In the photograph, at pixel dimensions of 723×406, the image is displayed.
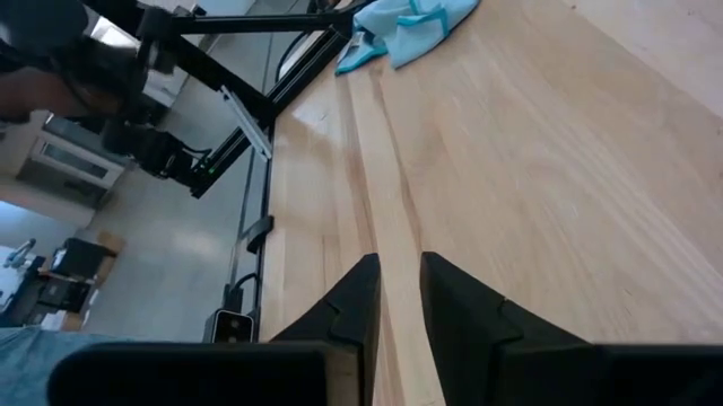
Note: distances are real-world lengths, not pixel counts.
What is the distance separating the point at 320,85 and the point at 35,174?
6.233 meters

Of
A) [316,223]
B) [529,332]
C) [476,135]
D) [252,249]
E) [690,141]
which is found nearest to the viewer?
[529,332]

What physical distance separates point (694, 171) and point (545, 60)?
146 mm

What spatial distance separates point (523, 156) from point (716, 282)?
0.132 m

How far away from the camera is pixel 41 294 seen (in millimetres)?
4384

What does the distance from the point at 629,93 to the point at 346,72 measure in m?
0.404

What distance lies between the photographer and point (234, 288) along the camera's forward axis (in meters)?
0.437

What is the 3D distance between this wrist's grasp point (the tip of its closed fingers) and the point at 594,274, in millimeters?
150

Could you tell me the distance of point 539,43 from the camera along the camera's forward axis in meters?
0.304

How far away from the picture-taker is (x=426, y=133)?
357 millimetres

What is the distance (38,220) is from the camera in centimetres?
501.0

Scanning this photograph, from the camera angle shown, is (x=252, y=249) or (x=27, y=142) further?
(x=27, y=142)

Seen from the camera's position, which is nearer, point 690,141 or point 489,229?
point 690,141

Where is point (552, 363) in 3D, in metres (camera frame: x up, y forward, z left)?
(-0.019, 0.043, -0.023)

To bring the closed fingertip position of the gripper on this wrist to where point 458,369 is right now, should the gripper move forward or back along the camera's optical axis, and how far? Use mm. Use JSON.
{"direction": "back", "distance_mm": 34}

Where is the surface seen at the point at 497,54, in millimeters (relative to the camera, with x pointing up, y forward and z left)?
(140, 334, -125)

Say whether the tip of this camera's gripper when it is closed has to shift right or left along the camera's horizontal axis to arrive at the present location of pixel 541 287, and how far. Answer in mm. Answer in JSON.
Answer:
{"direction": "right", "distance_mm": 97}

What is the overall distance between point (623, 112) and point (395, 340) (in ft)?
0.713

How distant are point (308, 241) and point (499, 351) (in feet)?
1.226

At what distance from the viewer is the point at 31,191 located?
4.970 meters

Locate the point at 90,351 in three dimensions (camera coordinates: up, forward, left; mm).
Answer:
(-14, 35, 26)

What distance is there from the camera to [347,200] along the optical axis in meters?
0.404

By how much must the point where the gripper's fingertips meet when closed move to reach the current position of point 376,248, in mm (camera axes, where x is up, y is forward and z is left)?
(-20, 225, -3)

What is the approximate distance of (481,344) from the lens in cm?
6.3

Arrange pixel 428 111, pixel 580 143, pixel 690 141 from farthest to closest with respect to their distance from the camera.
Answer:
pixel 428 111, pixel 580 143, pixel 690 141

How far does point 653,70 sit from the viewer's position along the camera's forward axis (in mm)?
226

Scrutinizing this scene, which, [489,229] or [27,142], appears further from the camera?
[27,142]
